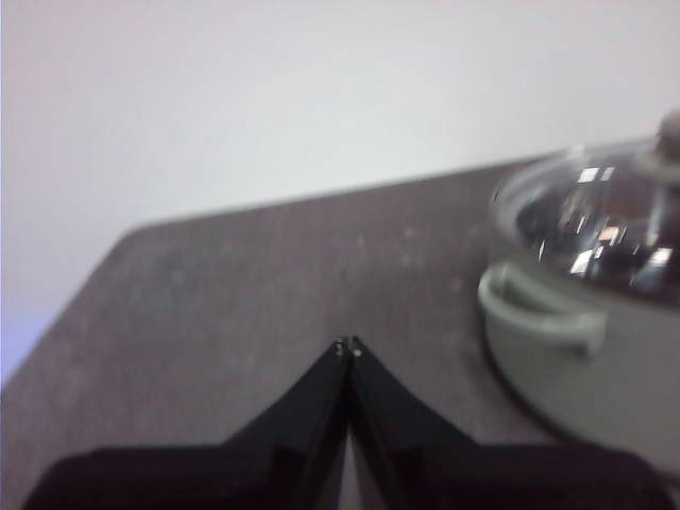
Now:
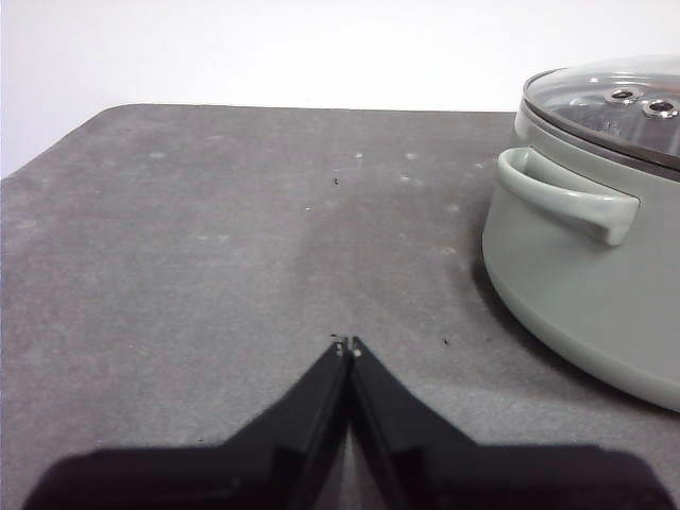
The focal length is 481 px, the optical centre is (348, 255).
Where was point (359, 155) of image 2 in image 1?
[361, 241]
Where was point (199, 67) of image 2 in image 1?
[202, 179]
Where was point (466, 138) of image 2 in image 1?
[457, 204]
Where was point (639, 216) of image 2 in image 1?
[608, 327]
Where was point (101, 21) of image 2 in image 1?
[109, 156]
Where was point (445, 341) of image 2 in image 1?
hidden
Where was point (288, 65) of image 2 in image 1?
[282, 162]
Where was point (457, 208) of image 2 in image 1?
[460, 285]
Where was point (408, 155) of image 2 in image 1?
[406, 233]
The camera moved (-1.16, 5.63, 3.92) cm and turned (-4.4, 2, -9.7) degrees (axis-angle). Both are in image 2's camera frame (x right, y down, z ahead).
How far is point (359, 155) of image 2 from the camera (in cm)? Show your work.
Match in image 1: (361, 241)
Lens distortion: small
Corrected for the turn = (361, 241) rotated by (4.4, -2, 9.7) degrees = (350, 205)
Disparity in y = 205 - 155 = 50 px
Pixels from centre = 205 - 255 = -50 px
Depth = (focal length · move down - pixels from centre · move ahead) / disparity = (481 · 5.63 - (-50) · 3.92) / 50 = (2708.03 - (-196)) / 50 = 2904.03 / 50 = 58.1 cm
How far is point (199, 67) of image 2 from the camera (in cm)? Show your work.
Match in image 1: (202, 179)
Lens distortion: small
Corrected for the turn = (202, 179) rotated by (4.4, -2, 9.7) degrees = (199, 114)
Disparity in y = 114 - 67 = 47 px
Pixels from centre = 114 - 255 = -141 px
Depth = (focal length · move down - pixels from centre · move ahead) / disparity = (481 · 5.63 - (-141) · 3.92) / 47 = (2708.03 - (-552.72)) / 47 = 3260.75 / 47 = 69.4 cm
